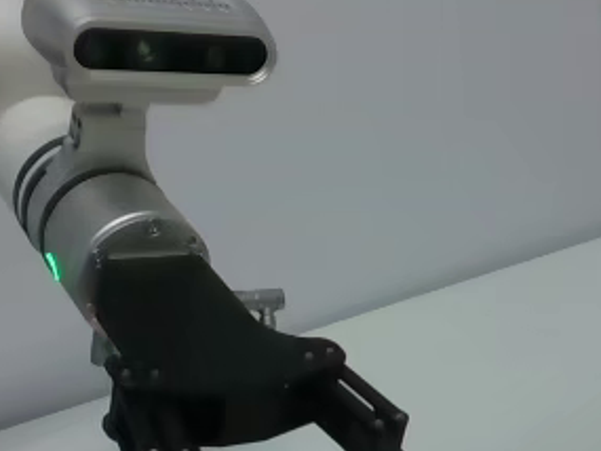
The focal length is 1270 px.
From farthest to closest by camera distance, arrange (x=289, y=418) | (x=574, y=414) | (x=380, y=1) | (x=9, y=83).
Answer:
1. (x=380, y=1)
2. (x=574, y=414)
3. (x=9, y=83)
4. (x=289, y=418)

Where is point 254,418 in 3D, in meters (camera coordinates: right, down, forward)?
(-0.017, 0.071, 0.469)

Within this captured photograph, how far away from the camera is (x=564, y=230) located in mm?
1023

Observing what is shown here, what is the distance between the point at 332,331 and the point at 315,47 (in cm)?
20.7

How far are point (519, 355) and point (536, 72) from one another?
270mm

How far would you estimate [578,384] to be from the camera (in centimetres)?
74.5

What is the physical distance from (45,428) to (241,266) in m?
0.184

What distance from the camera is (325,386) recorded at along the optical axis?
481 mm

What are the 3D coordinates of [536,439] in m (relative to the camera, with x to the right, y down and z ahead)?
(0.129, 0.117, 0.687)

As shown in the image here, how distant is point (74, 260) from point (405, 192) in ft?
1.641

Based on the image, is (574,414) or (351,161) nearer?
(574,414)

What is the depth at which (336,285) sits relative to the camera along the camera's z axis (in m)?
0.978

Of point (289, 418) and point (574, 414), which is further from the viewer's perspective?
point (574, 414)

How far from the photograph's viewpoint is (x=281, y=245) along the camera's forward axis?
96.0 cm

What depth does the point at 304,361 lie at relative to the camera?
47.8cm

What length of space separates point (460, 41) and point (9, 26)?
0.455 m

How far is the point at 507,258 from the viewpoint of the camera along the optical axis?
1.014m

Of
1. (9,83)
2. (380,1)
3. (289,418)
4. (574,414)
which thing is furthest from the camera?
(380,1)

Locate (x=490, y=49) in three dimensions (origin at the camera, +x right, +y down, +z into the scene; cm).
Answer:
(14.4, -13.3, 97.5)

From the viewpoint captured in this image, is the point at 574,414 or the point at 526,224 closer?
the point at 574,414

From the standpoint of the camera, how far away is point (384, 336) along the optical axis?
911 mm

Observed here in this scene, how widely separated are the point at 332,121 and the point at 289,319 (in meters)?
0.153

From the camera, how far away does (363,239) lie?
97.7cm
